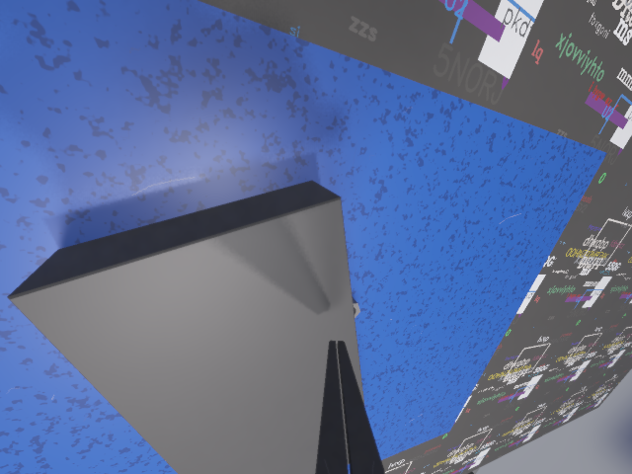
Please compute the straight-line distance between the box at (209, 327) and point (446, 1). I need it in centimetres. Number only.
=> 20.0
How much distance separates the camera from the box at (209, 327) in centimetres? Number only.
=> 11.5
Looking at this photo, what's the depth of point (389, 124) in centimetres? Number only.
=> 14.9
Find the real distance, not the image one, between point (613, 85) and point (528, 382). I need it in centimetres. Number only.
=> 45.9
What's the depth to point (528, 382) in centimetres? Number only.
=> 44.4
Point (84, 190) is how far from the camera in centimetres? Number only.
=> 10.8
